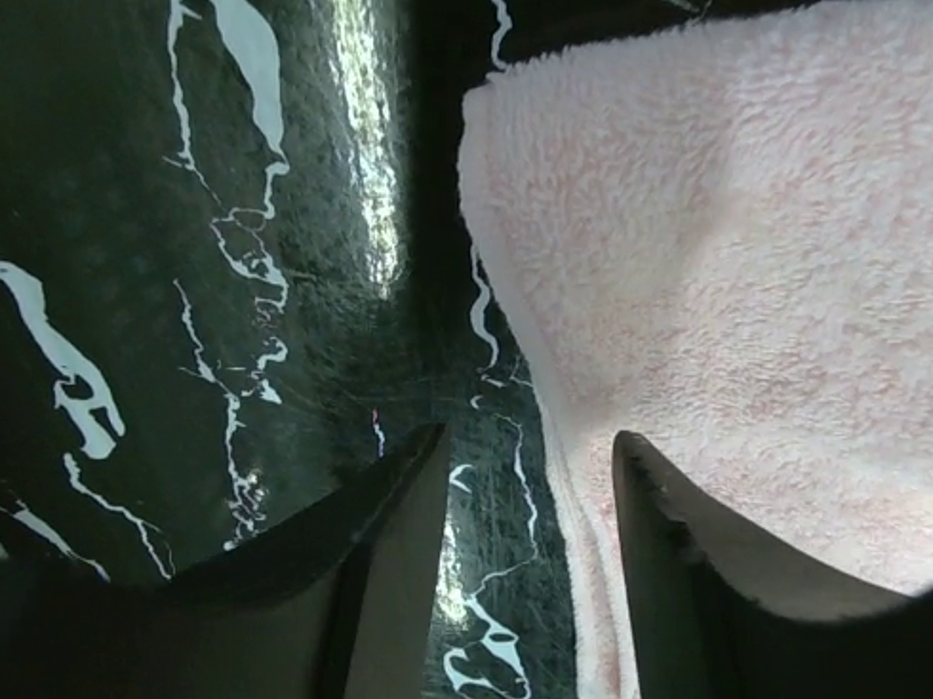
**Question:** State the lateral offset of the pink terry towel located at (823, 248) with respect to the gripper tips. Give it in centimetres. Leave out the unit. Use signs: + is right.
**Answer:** 5.4

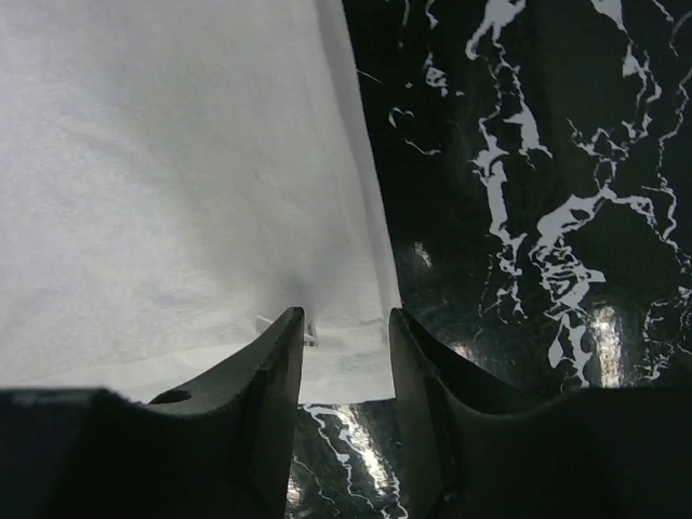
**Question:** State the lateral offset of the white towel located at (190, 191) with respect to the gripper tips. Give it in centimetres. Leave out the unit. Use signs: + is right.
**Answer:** -6.0

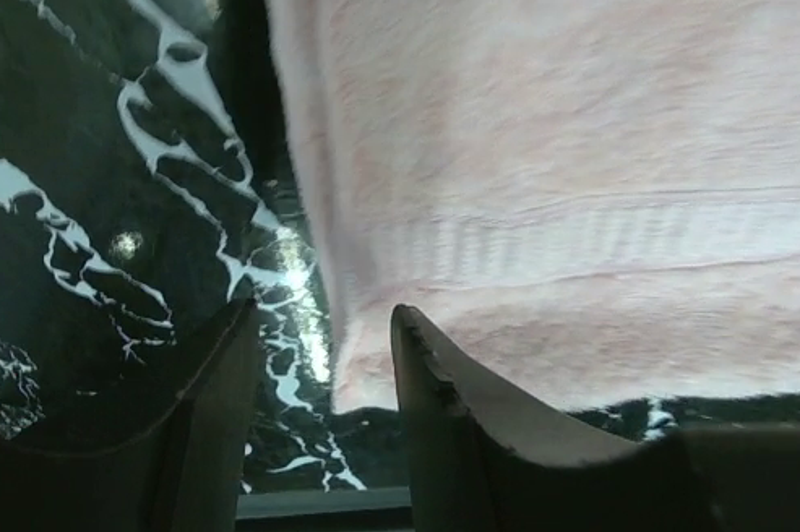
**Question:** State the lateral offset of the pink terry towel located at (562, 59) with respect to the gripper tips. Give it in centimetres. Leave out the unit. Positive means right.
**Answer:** 4.8

